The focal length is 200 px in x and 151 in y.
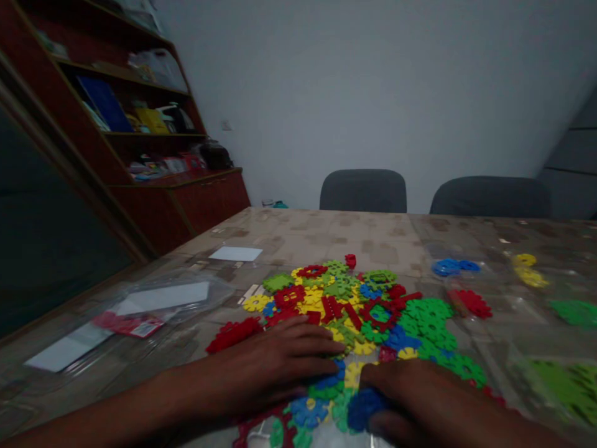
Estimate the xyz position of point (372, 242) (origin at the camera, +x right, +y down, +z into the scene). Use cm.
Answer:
(20.3, 6.8, 51.4)

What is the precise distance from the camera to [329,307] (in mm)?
315

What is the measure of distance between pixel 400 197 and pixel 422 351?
0.802 meters

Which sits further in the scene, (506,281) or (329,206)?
(329,206)

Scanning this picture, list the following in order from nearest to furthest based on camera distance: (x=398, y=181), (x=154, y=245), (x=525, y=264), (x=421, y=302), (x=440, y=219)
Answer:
1. (x=421, y=302)
2. (x=525, y=264)
3. (x=440, y=219)
4. (x=398, y=181)
5. (x=154, y=245)

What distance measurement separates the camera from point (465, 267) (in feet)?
1.202

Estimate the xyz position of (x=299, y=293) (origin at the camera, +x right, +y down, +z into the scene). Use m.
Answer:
(0.005, 0.166, 0.361)

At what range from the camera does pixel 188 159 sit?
5.801 ft

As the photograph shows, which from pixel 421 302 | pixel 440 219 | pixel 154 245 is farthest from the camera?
pixel 154 245

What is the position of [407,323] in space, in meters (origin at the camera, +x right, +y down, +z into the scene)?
(0.165, 0.200, 0.275)

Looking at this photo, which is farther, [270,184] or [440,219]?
[270,184]

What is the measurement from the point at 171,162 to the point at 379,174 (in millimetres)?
1582

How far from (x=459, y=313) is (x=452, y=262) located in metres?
0.165

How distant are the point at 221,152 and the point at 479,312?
6.439 ft

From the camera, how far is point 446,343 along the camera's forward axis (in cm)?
23.9

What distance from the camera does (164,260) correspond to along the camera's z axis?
21.48 inches

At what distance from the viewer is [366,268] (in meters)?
0.415

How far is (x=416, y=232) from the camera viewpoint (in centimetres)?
53.8

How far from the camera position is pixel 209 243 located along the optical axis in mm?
592

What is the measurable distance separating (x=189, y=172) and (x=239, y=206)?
50.8 centimetres

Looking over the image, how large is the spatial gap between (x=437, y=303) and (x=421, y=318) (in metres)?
0.050

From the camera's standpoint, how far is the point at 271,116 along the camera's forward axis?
58.30 inches

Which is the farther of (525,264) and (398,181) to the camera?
(398,181)
